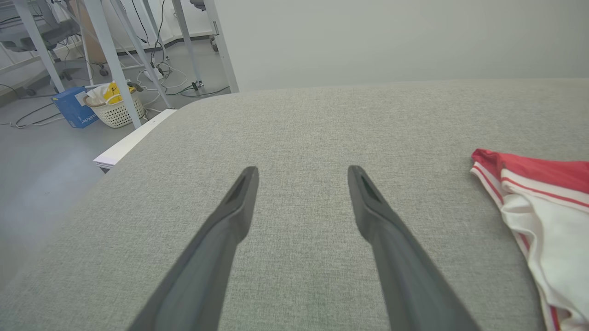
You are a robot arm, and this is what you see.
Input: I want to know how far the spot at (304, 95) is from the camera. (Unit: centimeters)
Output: Close to 39.4 cm.
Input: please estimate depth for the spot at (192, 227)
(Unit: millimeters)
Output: It's roughly 210 mm from the lens.
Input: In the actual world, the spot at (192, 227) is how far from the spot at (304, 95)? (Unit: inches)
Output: Estimated: 11.0 in.
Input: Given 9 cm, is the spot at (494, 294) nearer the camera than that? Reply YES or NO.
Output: NO
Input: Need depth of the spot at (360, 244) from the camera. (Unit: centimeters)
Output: It's about 17.6 cm away.
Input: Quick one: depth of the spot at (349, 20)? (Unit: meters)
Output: Roughly 0.543 m.
